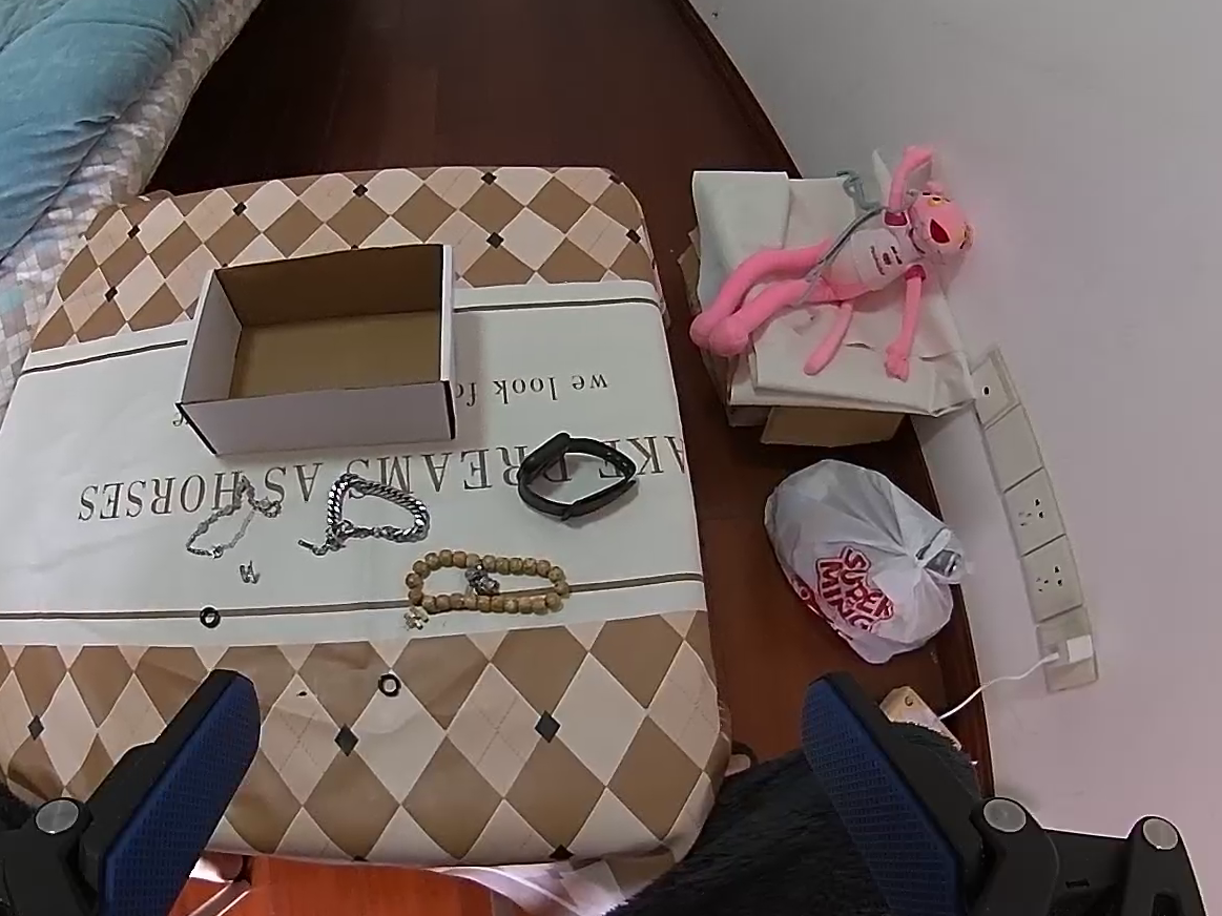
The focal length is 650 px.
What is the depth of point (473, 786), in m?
0.35
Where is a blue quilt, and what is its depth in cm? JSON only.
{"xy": [60, 44], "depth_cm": 46.0}
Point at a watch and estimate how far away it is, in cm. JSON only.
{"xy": [562, 442], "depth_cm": 41.0}
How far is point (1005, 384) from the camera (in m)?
0.67
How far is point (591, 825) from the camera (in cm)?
34.5
